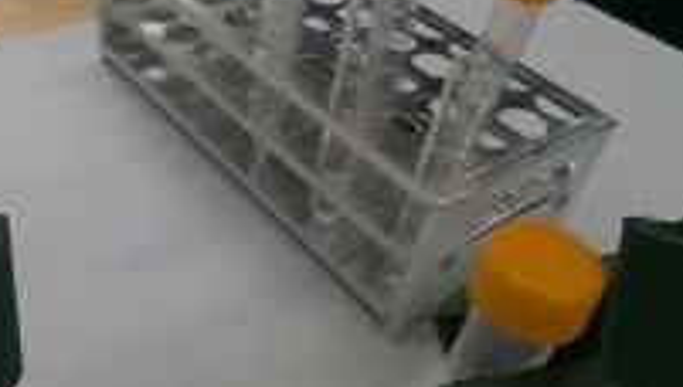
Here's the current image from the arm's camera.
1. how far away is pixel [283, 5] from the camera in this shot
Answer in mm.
roughly 300 millimetres
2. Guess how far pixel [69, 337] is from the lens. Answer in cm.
roughly 26.6 centimetres
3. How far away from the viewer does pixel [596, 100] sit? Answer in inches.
roughly 18.7 inches
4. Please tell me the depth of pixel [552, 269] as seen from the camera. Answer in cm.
roughly 13.4 centimetres
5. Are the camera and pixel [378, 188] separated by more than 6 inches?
yes
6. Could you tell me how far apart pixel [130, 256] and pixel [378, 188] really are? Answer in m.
roughly 0.108 metres
